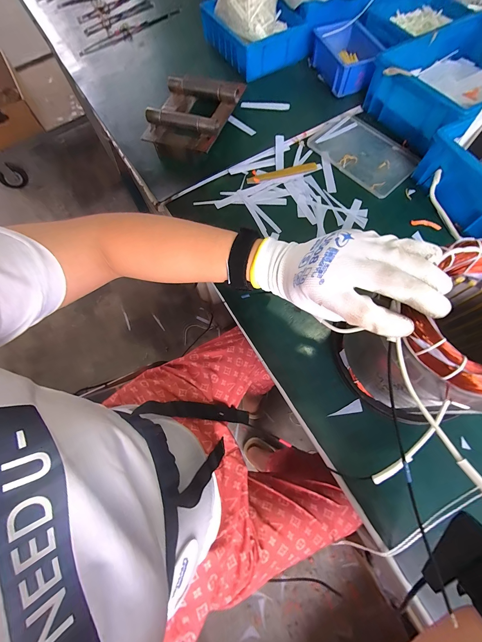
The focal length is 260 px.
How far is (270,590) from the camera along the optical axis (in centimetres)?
90.4

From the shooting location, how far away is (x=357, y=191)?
45.8cm

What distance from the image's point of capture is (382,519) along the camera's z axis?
30.0cm

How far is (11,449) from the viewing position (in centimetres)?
16.7

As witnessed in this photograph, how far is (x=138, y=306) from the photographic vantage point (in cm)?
122.0

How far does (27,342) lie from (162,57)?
1.253 metres

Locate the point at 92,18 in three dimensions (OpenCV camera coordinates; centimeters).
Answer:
(-39.6, -80.6, 68.2)

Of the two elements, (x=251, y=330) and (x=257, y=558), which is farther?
(x=257, y=558)

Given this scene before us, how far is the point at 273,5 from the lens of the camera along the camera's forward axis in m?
0.521

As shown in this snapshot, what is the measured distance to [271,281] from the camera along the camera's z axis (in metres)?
0.261

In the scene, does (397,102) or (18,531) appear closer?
(18,531)

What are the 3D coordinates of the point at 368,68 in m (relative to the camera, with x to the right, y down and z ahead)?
(0.244, -0.486, 0.493)

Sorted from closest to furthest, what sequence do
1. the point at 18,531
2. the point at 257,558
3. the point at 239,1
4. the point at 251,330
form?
the point at 18,531 → the point at 251,330 → the point at 257,558 → the point at 239,1

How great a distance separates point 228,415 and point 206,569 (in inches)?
9.72

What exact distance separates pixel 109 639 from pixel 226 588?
36.6cm

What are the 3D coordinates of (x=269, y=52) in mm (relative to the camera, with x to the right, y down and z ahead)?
(58, -549, 524)

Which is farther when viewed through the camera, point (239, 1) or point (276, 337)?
point (239, 1)

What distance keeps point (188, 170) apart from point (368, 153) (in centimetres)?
34.0

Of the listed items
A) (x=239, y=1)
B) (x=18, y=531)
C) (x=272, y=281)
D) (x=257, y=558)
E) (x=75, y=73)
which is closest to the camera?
(x=18, y=531)

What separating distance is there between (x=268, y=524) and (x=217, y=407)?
22.8cm

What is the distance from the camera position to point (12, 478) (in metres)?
0.165

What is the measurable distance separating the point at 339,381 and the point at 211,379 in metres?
0.289

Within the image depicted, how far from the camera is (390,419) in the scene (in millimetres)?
319
